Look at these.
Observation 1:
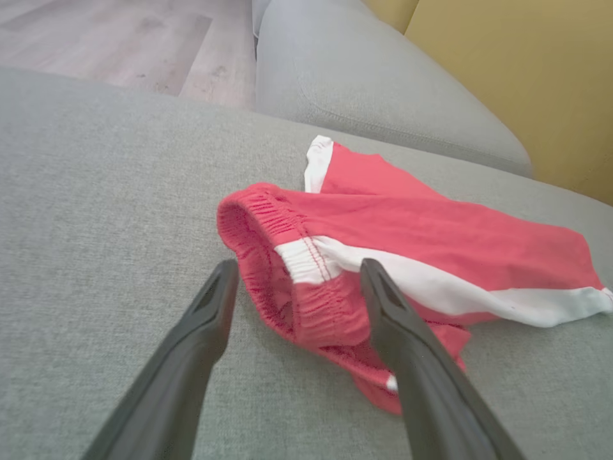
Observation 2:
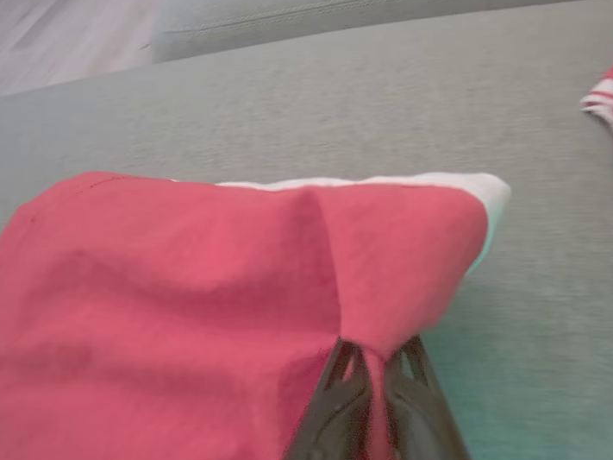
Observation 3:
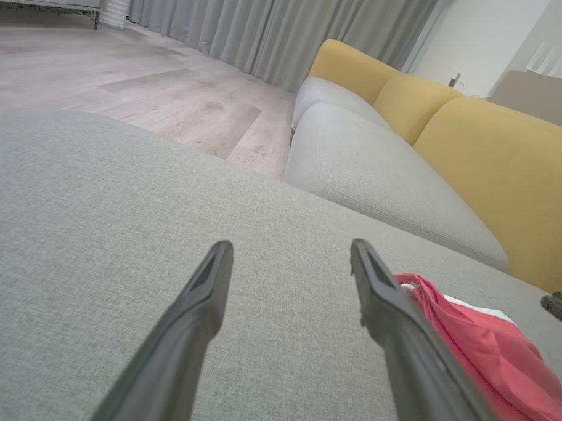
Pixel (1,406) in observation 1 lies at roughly 0.109 m from the camera.
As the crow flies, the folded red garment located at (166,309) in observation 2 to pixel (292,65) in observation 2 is 0.221 m.
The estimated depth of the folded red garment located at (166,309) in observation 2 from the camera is 0.124 m.
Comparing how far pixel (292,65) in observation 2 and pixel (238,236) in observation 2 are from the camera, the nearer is pixel (238,236) in observation 2.
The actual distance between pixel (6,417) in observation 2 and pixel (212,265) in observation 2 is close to 0.072 m.
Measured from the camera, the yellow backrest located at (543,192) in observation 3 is 0.758 m away.
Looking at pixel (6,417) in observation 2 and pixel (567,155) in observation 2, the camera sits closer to pixel (6,417) in observation 2.
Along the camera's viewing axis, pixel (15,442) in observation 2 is 0.121 m out.
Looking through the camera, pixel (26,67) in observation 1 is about 0.954 m away.
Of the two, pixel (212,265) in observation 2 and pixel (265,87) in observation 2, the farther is pixel (265,87) in observation 2.
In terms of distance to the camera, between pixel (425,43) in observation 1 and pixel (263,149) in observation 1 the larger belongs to pixel (425,43) in observation 1.
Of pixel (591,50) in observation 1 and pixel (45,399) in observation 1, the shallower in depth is pixel (45,399) in observation 1.
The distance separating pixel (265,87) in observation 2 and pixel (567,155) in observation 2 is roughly 0.182 m.
